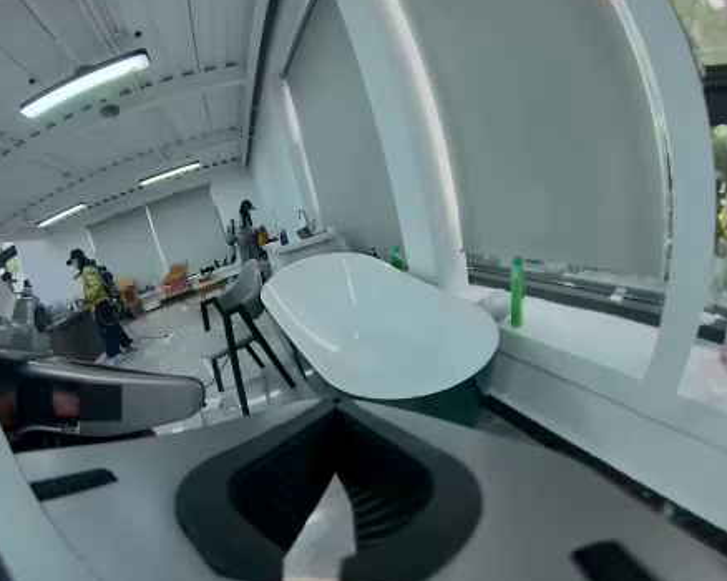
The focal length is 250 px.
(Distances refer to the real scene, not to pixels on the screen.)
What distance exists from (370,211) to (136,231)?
5203mm

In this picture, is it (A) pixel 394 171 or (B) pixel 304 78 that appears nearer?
(A) pixel 394 171

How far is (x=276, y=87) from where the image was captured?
201.1cm

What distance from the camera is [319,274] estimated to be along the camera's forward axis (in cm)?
154.4

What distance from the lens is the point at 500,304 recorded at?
2.853ft

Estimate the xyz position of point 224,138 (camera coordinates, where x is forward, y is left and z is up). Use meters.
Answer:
(3.505, 2.342, 2.634)

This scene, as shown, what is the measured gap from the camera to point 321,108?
1.696 m

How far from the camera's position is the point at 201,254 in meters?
4.519

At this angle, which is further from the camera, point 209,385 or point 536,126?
point 209,385

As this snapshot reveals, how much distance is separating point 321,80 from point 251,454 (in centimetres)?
220.5

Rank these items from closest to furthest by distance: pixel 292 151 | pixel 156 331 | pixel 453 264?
pixel 453 264 → pixel 292 151 → pixel 156 331

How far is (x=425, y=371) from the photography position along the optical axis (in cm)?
109.7

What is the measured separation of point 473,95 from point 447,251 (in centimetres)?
62.9

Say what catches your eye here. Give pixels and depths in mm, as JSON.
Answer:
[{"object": "bathtub", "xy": [374, 327], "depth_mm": 1458}]

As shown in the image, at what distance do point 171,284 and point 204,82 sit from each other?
4125mm

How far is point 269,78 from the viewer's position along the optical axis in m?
1.972

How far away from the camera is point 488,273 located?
1.173 m

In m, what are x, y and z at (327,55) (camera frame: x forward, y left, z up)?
(1.323, 0.205, 1.621)
